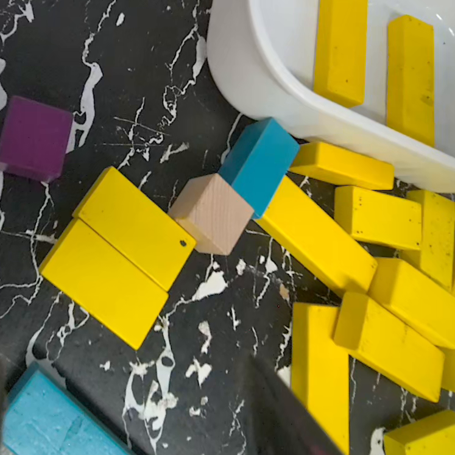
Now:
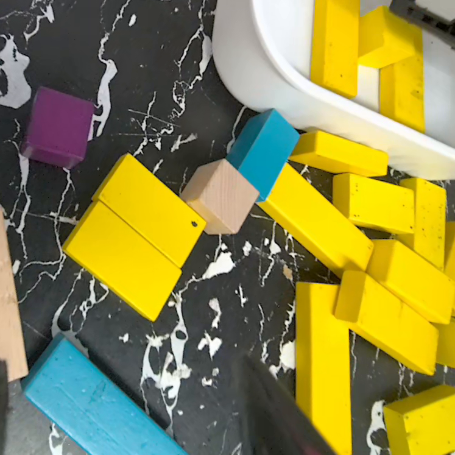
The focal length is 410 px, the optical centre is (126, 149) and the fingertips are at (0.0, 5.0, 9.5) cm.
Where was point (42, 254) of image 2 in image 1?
[17, 276]
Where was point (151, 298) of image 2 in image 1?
[134, 324]
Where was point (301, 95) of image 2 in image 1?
[301, 105]
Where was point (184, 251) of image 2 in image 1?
[172, 272]
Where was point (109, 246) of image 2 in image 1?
[90, 269]
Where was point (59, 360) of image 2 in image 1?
[31, 395]
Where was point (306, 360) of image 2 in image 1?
[302, 385]
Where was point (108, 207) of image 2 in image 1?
[88, 226]
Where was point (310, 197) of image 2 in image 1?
[310, 212]
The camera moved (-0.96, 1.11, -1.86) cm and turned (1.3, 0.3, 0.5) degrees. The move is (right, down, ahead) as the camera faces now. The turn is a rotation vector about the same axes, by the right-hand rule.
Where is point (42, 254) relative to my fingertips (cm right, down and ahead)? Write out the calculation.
Same point in image 1: (17, 276)
Lens distortion: small
Without the rotation = (17, 276) rotated by (-1.3, -0.3, -0.5) degrees = (15, 287)
Shift in y = 287 - 254 = 33 px
Pixels from centre = 287 - 149 = 138 px
Depth = (focal length · move down - pixels from centre · move ahead) / shift = (410 · 1.11 - 138 · (-1.86)) / 33 = (455.1 - (-256.68)) / 33 = 711.78 / 33 = 21.6 cm
Right of the camera ≈ -4.4 cm
Down from the camera ≈ 5.2 cm
From the fingertips = (right, down, depth) - fingertips = (-4.4, 5.2, 21.6) - (0.0, 5.0, 9.5) = (-4.4, 0.2, 12.1) cm
Between the fingers? no
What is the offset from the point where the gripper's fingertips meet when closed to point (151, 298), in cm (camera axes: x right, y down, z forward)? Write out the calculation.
Same point in image 1: (134, 324)
Lens distortion: small
Without the rotation = (134, 324) rotated by (-1.3, -0.3, -0.5) degrees = (134, 335)
Shift in y = 335 - 298 = 37 px
Pixels from centre = 335 - 149 = 186 px
Depth = (focal length · move down - pixels from centre · move ahead) / shift = (410 · 1.11 - 186 · (-1.86)) / 37 = (455.1 - (-345.96)) / 37 = 801.06 / 37 = 21.7 cm
Right of the camera ≈ 1.3 cm
Down from the camera ≈ 7.3 cm
From the fingertips = (right, down, depth) - fingertips = (1.3, 7.3, 21.7) - (0.0, 5.0, 9.5) = (1.3, 2.3, 12.2) cm
Between the fingers? no
